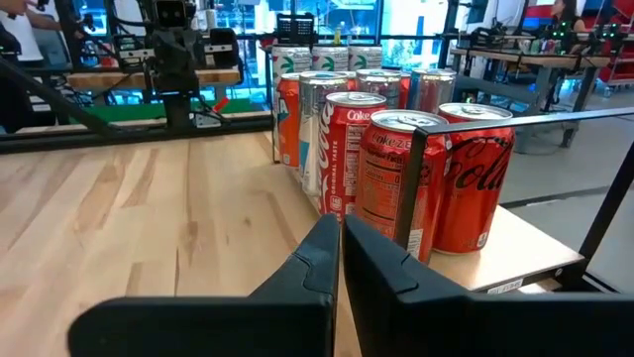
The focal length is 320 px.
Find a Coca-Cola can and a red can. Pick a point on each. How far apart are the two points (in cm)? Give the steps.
Coca-Cola can: at (377, 80), depth ≈ 35.6 cm
Red can: at (482, 147), depth ≈ 24.7 cm
Gap across the image ≈ 10.2 cm
Depth gap = 35.6 - 24.7 = 10.9 cm
Total distance = √(gap across the image² + depth gap²) = √(10.2² + 10.9²) = 14.9 cm
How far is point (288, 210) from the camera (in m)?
0.41
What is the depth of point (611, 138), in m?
3.04
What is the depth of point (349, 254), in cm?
9.0
